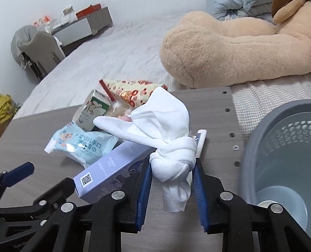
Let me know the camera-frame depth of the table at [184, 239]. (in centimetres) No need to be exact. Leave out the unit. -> 14
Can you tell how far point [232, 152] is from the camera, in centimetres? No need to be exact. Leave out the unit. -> 20
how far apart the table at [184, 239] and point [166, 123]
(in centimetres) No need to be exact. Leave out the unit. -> 13
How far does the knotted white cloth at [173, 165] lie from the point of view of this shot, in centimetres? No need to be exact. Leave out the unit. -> 10
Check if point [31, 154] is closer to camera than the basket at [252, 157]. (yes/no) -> no
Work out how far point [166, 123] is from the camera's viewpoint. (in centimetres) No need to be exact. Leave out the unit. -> 11
